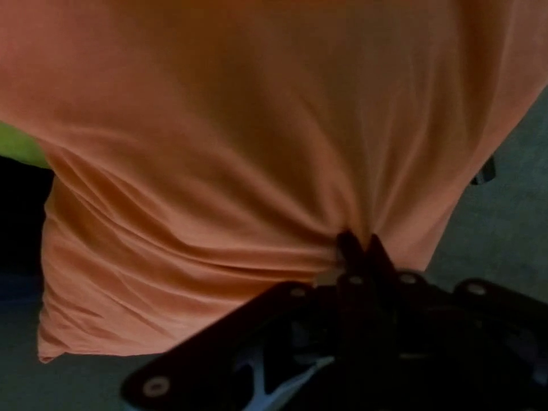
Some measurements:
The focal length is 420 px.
(1) Which one is closer to the lens, the point at <439, 281> or the point at <236, 256>, in this image? Answer in a sentence.
Solution: That would be the point at <236, 256>.
(2) What's the distance from my viewpoint to the point at <327, 42>, in m? Tell me briefly.
Solution: About 0.15 m from the camera.
(3) Guess how far the point at <524, 238> is from the lens. In m, please. Answer in a sentence.
Solution: It's about 0.81 m away.
(4) Please tell me whether the point at <486, 253> or the point at <524, 119> is farther from the camera. Answer in a sentence.
Solution: My answer is the point at <486, 253>.
(5) How far does the camera sit from the point at <497, 222>, in m? Tell me briefly.
Solution: 0.78 m.
(6) If you stretched a string from the point at <236, 256> straight to the point at <524, 238>, how long would it be, in m? Tell me briefly.
Solution: Around 0.82 m.
(7) How far is the point at <497, 222> from the point at <327, 42>, in m? Tell me briefly.
Solution: Roughly 0.76 m in a straight line.
